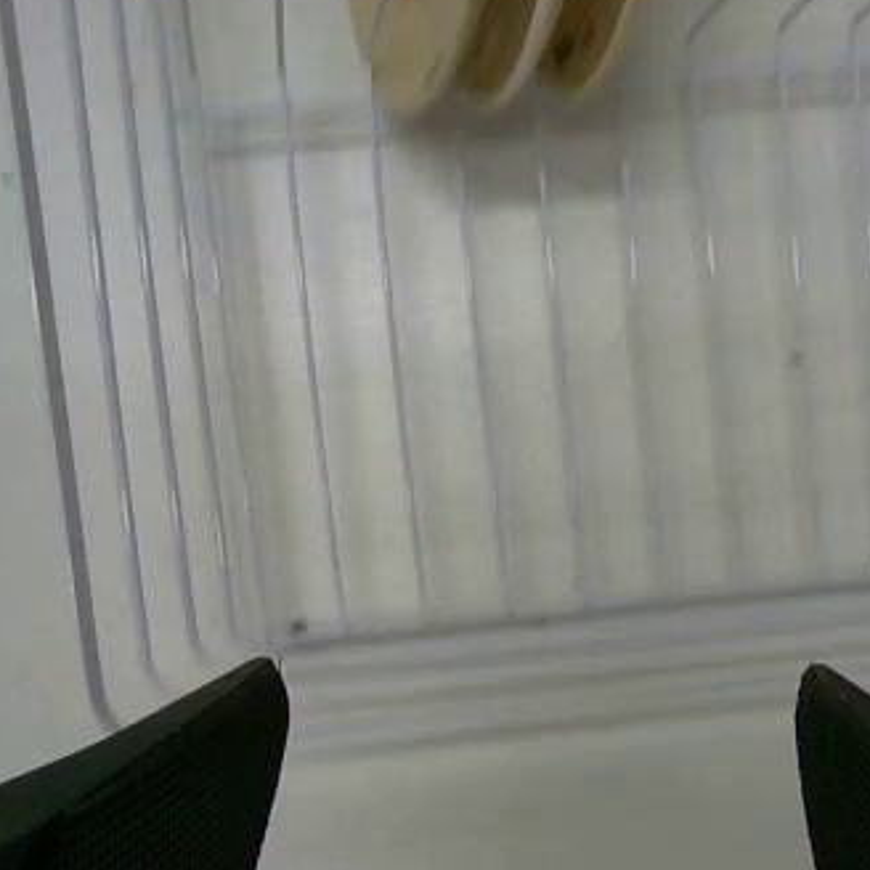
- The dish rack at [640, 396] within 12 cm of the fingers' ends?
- no
